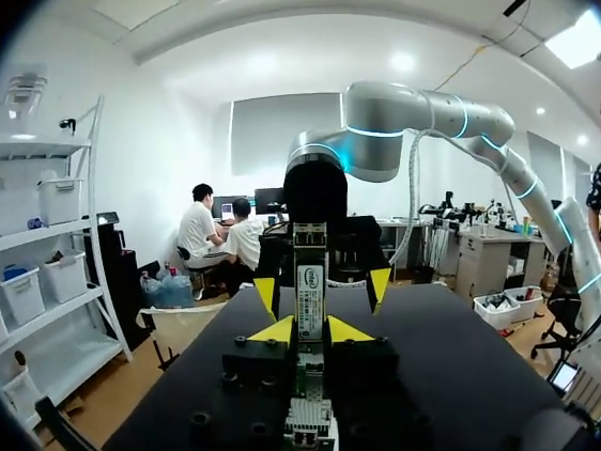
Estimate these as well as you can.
Q1. Compute the depth of the upright module seen at (310, 294) in camera coordinates. I need it in meters.
A1. 0.10 m

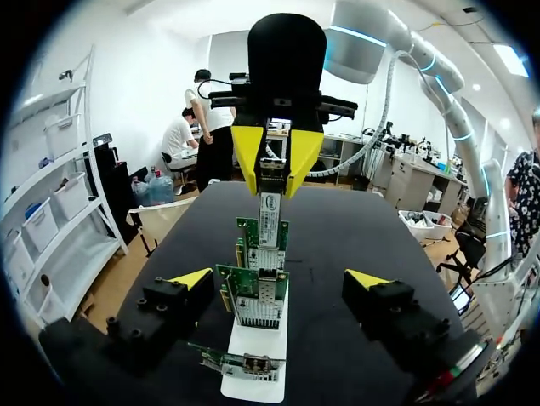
Q2. Compute the depth of point (276, 129) in camera coordinates. I need it in meters.
A2. 2.42 m

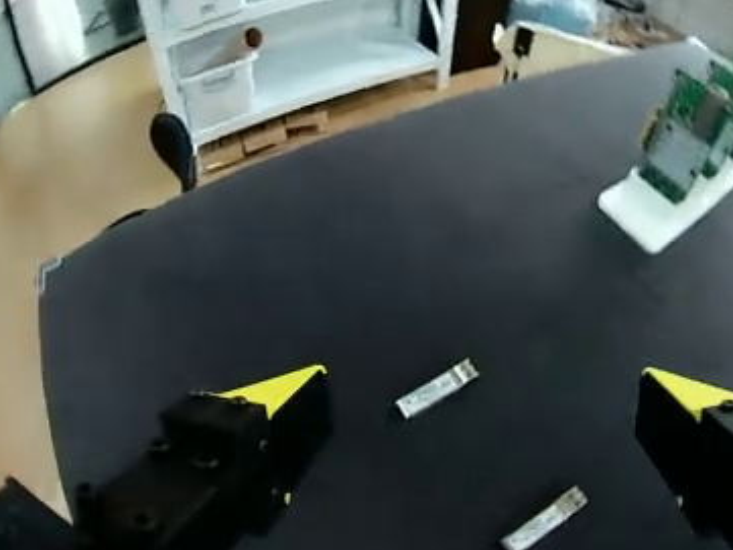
Q3. Compute the depth of the white stand seen at (658, 214) in camera coordinates. I need it in meters.
A3. 0.34 m

